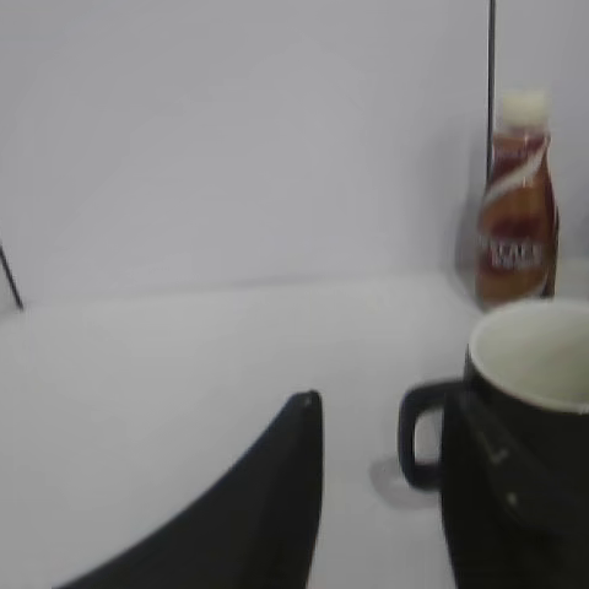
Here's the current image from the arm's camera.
In the gripper's forward direction, the gap from the tips to the black cup located at column 561, row 425 measures 93 mm.
In this image, the black cup located at column 561, row 425 sits on the gripper's right.
